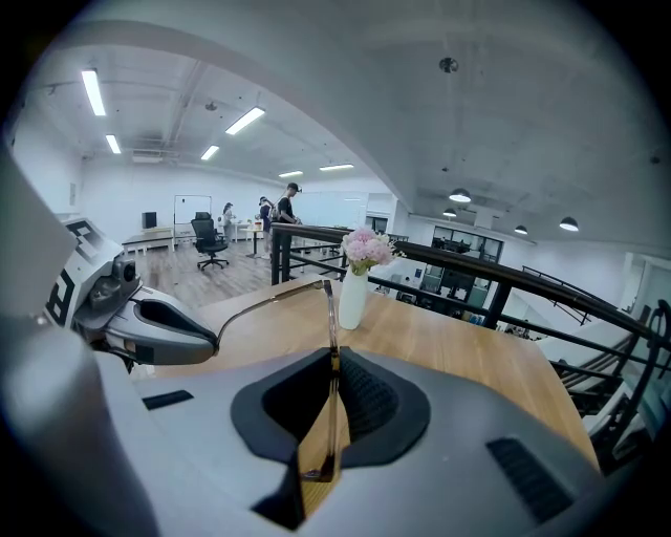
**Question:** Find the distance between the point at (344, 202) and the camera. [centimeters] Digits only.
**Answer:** 477.3

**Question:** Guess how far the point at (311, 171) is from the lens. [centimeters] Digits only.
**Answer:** 488.7

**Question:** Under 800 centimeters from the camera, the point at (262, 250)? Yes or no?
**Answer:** yes

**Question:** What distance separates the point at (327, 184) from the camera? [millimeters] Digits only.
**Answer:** 4910

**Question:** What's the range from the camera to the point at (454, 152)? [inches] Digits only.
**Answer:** 94.9

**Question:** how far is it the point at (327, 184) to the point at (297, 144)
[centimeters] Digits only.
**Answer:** 171.2

